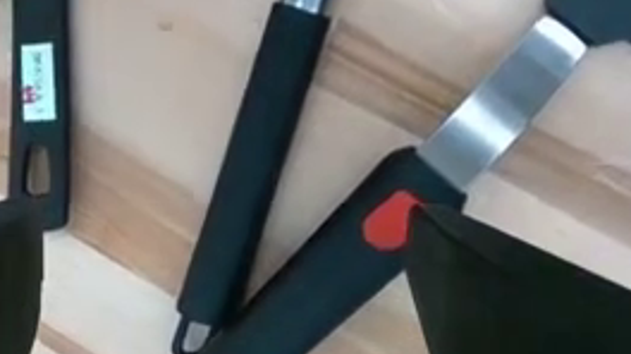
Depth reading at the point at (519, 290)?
Approximately 86 mm.
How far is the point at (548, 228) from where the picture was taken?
Approximately 262 mm.
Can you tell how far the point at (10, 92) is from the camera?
Approximately 270 mm.
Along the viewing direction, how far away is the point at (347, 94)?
Approximately 260 mm.
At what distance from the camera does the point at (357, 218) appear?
Approximately 242 mm.
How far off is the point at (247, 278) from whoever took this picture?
Approximately 271 mm.
